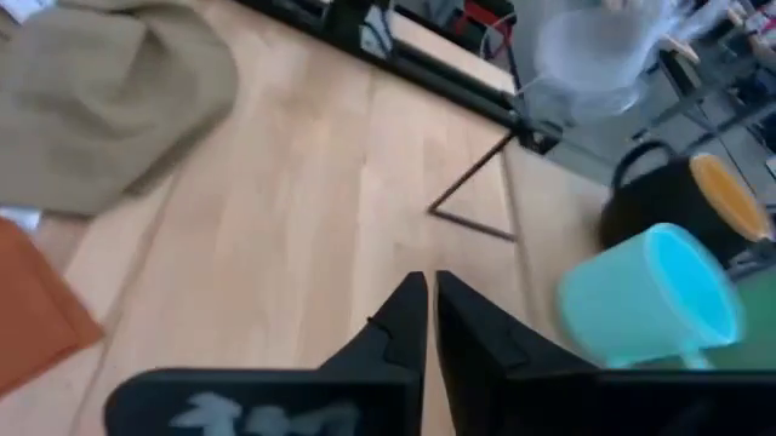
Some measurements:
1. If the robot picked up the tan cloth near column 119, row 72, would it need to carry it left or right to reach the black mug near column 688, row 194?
Right
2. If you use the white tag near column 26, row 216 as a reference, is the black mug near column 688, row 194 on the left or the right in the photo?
Right
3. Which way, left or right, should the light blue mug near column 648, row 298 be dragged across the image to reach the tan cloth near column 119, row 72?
Left
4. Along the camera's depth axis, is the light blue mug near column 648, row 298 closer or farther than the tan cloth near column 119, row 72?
Closer
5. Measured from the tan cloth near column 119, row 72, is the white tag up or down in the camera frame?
Down
